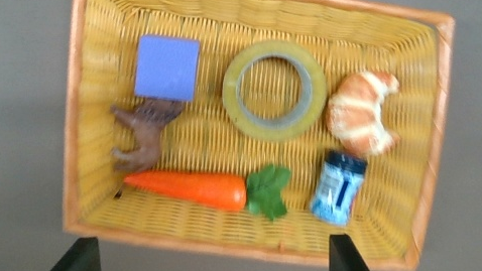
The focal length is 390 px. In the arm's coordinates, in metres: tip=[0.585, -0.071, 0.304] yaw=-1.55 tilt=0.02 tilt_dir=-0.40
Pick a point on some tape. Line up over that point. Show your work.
Tape: pixel (273, 91)
Where the gripper would land: (227, 126)
Gap right in the image ~ 0.056 m
Gap up in the image ~ 0.041 m
Image right, in the arm's axes = (cos(yaw), sin(yaw)) = (cos(-1.55), sin(-1.55)) = (0.021, -1.000)
Image up, in the arm's axes = (-sin(yaw), cos(yaw)) = (1.000, 0.021)
Move = gap right * image right + gap up * image up = 0.056 * (0.021, -1.000) + 0.041 * (1.000, 0.021) = (0.042, -0.055) m
New position = tip + move = (0.585, -0.071) + (0.042, -0.055) = (0.627, -0.126) m
Length of the move = sqrt(0.042**2 + (-0.055)**2) = 0.069 m
Lined up before the move (within 0.02 m)? 0.069 >= 0.02, so no
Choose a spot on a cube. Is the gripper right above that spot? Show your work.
Cube: pixel (167, 68)
Where the gripper would land: (227, 126)
Gap right in the image ~ -0.058 m
Gap up in the image ~ 0.070 m
Image right, in the arm's axes = (cos(yaw), sin(yaw)) = (cos(-1.55), sin(-1.55)) = (0.021, -1.000)
Image up, in the arm's axes = (-sin(yaw), cos(yaw)) = (1.000, 0.021)
Move = gap right * image right + gap up * image up = -0.058 * (0.021, -1.000) + 0.070 * (1.000, 0.021) = (0.069, 0.059) m
New position = tip + move = (0.585, -0.071) + (0.069, 0.059) = (0.654, -0.012) m
Length of the move = sqrt(0.069**2 + 0.059**2) = 0.091 m
Lined up (within 0.02 m)? 0.091 >= 0.02, so no
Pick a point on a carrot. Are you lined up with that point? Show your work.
Carrot: pixel (187, 189)
Where the gripper would land: (227, 126)
Gap right in the image ~ -0.046 m
Gap up in the image ~ -0.069 m
Image right, in the arm's axes = (cos(yaw), sin(yaw)) = (cos(-1.55), sin(-1.55)) = (0.021, -1.000)
Image up, in the arm's axes = (-sin(yaw), cos(yaw)) = (1.000, 0.021)
Move = gap right * image right + gap up * image up = -0.046 * (0.021, -1.000) + (-0.069) * (1.000, 0.021) = (-0.070, 0.045) m
New position = tip + move = (0.585, -0.071) + (-0.070, 0.045) = (0.515, -0.026) m
Length of the move = sqrt((-0.070)**2 + 0.045**2) = 0.083 m
Lined up (within 0.02 m)? 0.083 >= 0.02, so no
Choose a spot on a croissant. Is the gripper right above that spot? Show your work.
Croissant: pixel (363, 111)
Where the gripper would land: (227, 126)
Gap right in the image ~ 0.150 m
Gap up in the image ~ 0.020 m
Image right, in the arm's axes = (cos(yaw), sin(yaw)) = (cos(-1.55), sin(-1.55)) = (0.021, -1.000)
Image up, in the arm's axes = (-sin(yaw), cos(yaw)) = (1.000, 0.021)
Move = gap right * image right + gap up * image up = 0.150 * (0.021, -1.000) + 0.020 * (1.000, 0.021) = (0.023, -0.150) m
New position = tip + move = (0.585, -0.071) + (0.023, -0.150) = (0.608, -0.221) m
Length of the move = sqrt(0.023**2 + (-0.150)**2) = 0.152 m
Lined up (within 0.02 m)? 0.152 >= 0.02, so no
